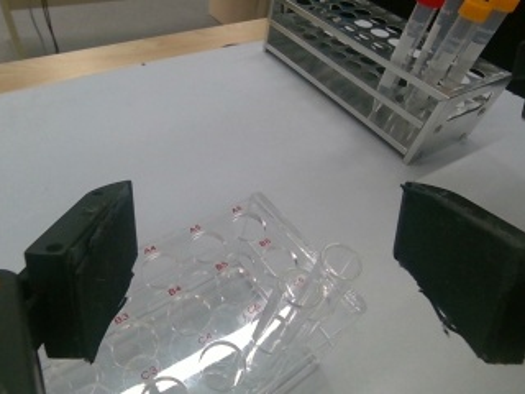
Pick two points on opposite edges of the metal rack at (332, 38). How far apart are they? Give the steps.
True span ≈ 25.4 cm
Edges: (269, 22), (474, 126)
Span in the image = √((474 - 269)² + (126 - 22)²) = 230 px
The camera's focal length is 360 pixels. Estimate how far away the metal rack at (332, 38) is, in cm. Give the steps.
Depth = focal length · true span / span in the image = 360 · 25.4 / 230 = 39.8 cm
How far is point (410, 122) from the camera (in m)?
0.317
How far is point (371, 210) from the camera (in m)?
0.290
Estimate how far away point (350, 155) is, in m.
0.336
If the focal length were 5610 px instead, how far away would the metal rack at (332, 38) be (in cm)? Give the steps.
Depth = focal length · true span / span in the image = 5610 · 25.4 / 230 = 619.5 cm
